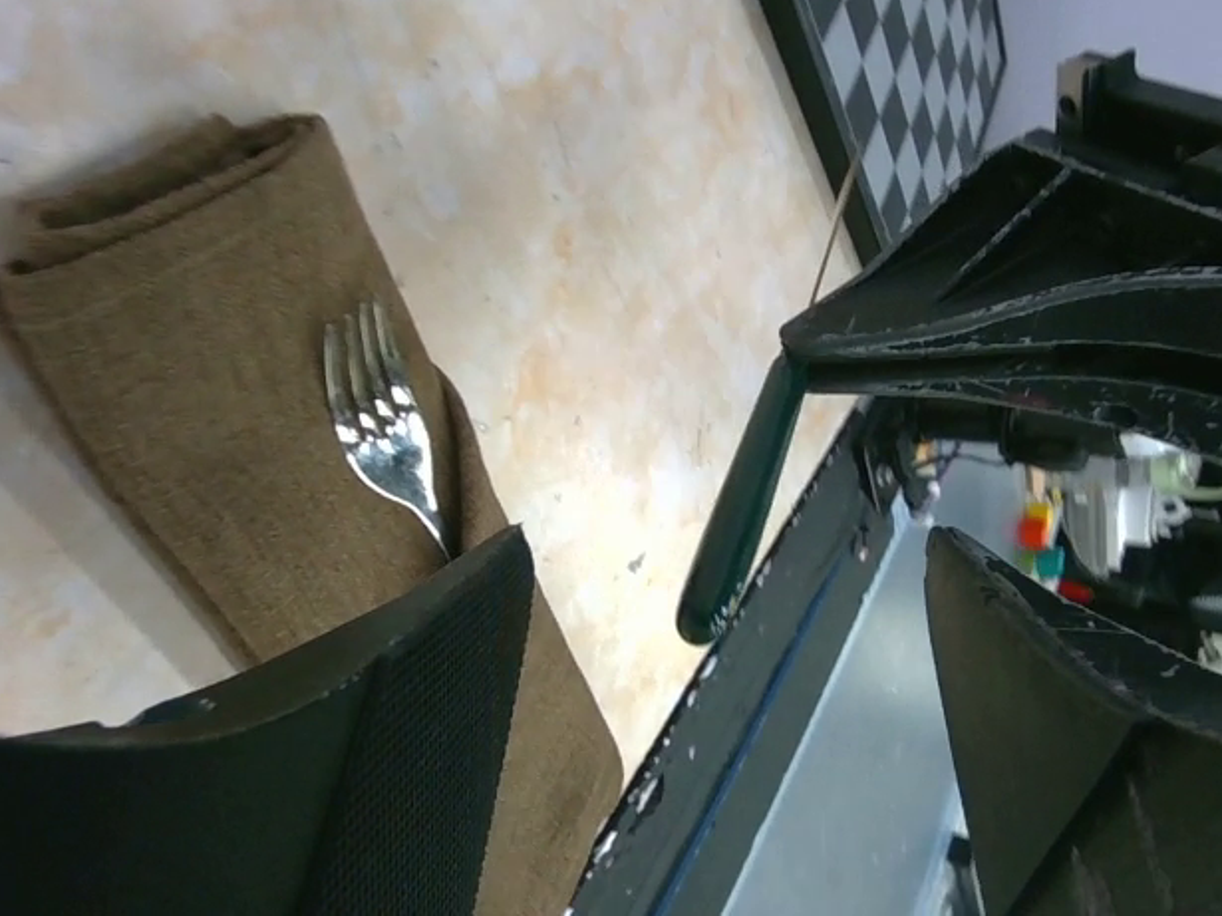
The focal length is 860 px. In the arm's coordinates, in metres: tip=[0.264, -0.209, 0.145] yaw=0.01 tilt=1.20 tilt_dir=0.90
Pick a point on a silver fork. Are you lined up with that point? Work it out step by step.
Silver fork: pixel (372, 410)
Where the gripper would land if lowered vertically: (341, 504)
Offset right in the image ≈ 0.011 m
Offset up in the image ≈ 0.022 m
Image right, in the arm's axes = (cos(yaw), sin(yaw)) = (cos(0.01), sin(0.01)) = (1.000, 0.010)
Image up, in the arm's axes = (-sin(yaw), cos(yaw)) = (-0.010, 1.000)
Move = offset right × image right + offset up × image up = 0.011 × (1.000, 0.010) + 0.022 × (-0.010, 1.000) = (0.011, 0.022) m
New position = tip + move = (0.264, -0.209) + (0.011, 0.022) = (0.275, -0.187) m
Distance to move = √(0.011² + 0.022²) = 0.025 m
Lined up (within 0.02 m)? 0.025 ≥ 0.02, so no
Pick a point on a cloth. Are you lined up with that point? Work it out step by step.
Cloth: pixel (191, 265)
Where the gripper would land if lowered vertically: (341, 504)
Offset right in the image ≈ -0.040 m
Offset up in the image ≈ 0.051 m
Image right, in the arm's axes = (cos(yaw), sin(yaw)) = (cos(0.01), sin(0.01)) = (1.000, 0.010)
Image up, in the arm's axes = (-sin(yaw), cos(yaw)) = (-0.010, 1.000)
Move = offset right × image right + offset up × image up = -0.040 × (1.000, 0.010) + 0.051 × (-0.010, 1.000) = (-0.041, 0.051) m
New position = tip + move = (0.264, -0.209) + (-0.041, 0.051) = (0.223, -0.158) m
Distance to move = √((-0.041)² + 0.051²) = 0.065 m
Lined up (within 0.02 m)? 0.065 ≥ 0.02, so no
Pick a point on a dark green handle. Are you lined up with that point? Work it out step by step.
Dark green handle: pixel (724, 557)
Where the gripper would land if lowered vertically: (341, 504)
Offset right in the image ≈ 0.020 m
Offset up in the image ≈ -0.006 m
Image right, in the arm's axes = (cos(yaw), sin(yaw)) = (cos(0.01), sin(0.01)) = (1.000, 0.010)
Image up, in the arm's axes = (-sin(yaw), cos(yaw)) = (-0.010, 1.000)
Move = offset right × image right + offset up × image up = 0.020 × (1.000, 0.010) + (-0.006) × (-0.010, 1.000) = (0.020, -0.006) m
New position = tip + move = (0.264, -0.209) + (0.020, -0.006) = (0.284, -0.215) m
Distance to move = √(0.020² + (-0.006)²) = 0.021 m
Lined up (within 0.02 m)? 0.021 ≥ 0.02, so no
